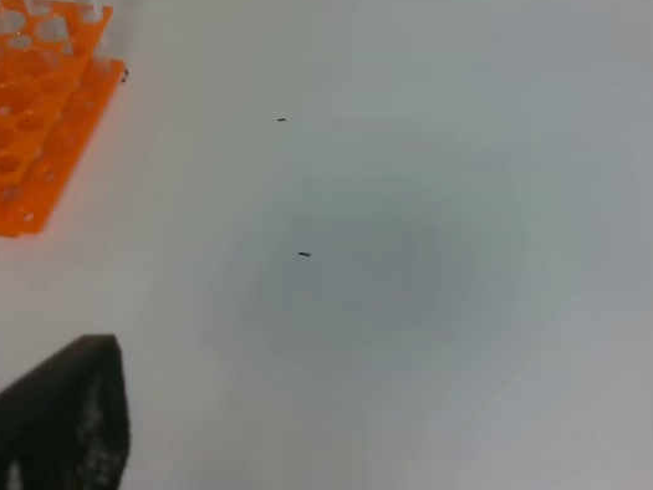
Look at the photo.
Forward gap along the gripper's axis between gripper tips and the rack at (24,131)? I need it in cm.
Looking down the gripper's axis, the fingertips are behind the rack at (24,131) by 34.7 cm.
Test item: indicate whether the rack at (24,131) is located left or right of the gripper.
Horizontally, the rack at (24,131) is offset from the gripper to the left.
